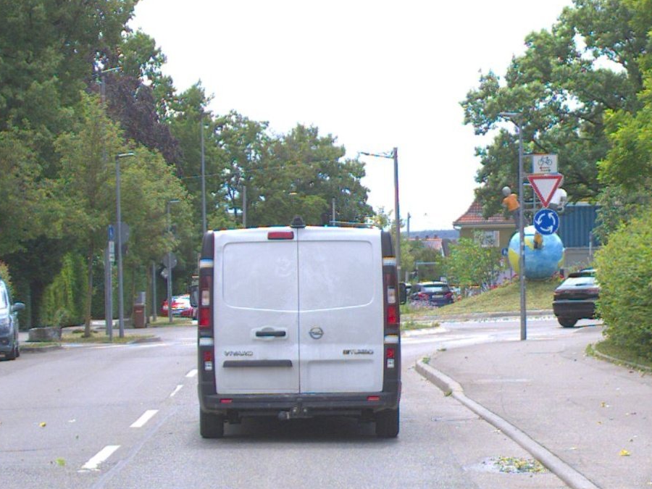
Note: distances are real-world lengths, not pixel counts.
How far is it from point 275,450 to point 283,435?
5.87 feet

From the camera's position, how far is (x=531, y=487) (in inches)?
668

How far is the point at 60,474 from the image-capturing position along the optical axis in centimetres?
1826

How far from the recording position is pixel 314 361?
70.9ft

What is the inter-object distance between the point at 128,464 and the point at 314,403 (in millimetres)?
3037

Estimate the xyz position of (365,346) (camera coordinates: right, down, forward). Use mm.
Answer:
(345, 889, 21699)

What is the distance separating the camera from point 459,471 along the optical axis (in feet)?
60.2

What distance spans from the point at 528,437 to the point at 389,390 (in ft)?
4.53

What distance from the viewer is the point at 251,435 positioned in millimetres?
22268

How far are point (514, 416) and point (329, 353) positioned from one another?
3.60m

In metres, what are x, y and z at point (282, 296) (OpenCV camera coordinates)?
(-0.38, 0.45, 21.69)

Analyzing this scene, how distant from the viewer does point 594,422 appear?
22.9 meters

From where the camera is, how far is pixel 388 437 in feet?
71.0

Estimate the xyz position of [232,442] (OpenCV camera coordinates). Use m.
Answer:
(-0.80, 1.70, 21.31)

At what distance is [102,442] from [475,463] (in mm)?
3982

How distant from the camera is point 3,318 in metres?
50.0

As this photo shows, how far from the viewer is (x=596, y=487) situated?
16.9m
